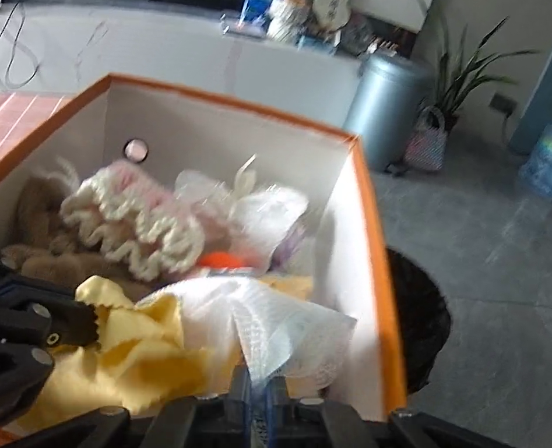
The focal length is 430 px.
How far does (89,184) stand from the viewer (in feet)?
0.741

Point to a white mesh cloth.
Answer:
(267, 325)

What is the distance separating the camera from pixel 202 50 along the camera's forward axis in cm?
143.5

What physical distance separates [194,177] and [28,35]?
4.508 feet

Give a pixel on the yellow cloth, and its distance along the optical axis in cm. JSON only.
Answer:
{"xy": [133, 349], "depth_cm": 14.8}

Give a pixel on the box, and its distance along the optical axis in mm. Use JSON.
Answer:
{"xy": [219, 103], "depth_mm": 336}

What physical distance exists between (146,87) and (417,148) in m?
1.460

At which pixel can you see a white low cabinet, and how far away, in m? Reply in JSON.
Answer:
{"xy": [150, 53], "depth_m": 1.406}

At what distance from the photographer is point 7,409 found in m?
0.091

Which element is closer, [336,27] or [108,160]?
[108,160]

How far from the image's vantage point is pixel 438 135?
163.1 cm

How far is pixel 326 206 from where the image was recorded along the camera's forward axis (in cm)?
38.4

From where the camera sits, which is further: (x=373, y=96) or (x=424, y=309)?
(x=373, y=96)

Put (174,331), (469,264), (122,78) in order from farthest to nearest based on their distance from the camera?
(469,264) > (122,78) > (174,331)

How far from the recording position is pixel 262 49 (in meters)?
1.465

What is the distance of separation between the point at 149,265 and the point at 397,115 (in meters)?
1.357

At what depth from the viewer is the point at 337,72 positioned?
155.1 cm

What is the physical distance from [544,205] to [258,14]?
161.9 cm

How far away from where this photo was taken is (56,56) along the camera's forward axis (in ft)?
4.381

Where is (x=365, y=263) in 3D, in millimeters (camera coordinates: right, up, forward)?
(49, -21, 237)

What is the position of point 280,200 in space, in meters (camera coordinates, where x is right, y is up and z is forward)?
(0.004, 0.018, 0.335)
